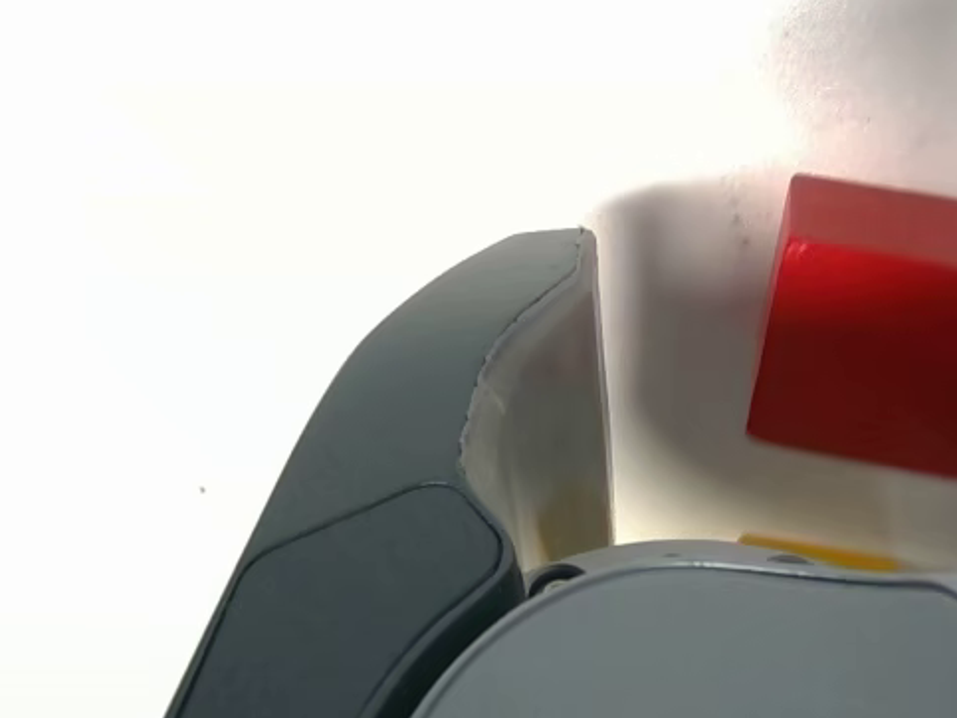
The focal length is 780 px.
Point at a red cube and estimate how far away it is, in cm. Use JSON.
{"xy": [906, 292], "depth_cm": 12.3}
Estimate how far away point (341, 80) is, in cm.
17.5
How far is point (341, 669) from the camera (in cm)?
6.1
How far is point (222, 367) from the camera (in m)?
0.22
